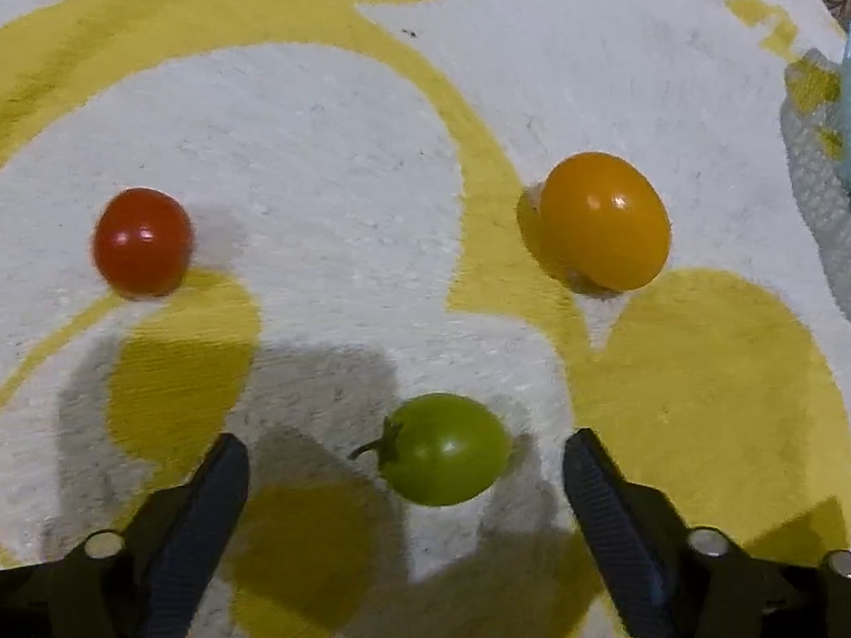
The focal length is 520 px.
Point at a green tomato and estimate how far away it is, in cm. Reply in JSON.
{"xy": [449, 450], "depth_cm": 11.3}
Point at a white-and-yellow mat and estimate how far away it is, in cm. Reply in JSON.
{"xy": [325, 82], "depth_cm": 16.2}
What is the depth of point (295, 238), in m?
0.145
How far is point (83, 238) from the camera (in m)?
0.134
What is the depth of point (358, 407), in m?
0.134
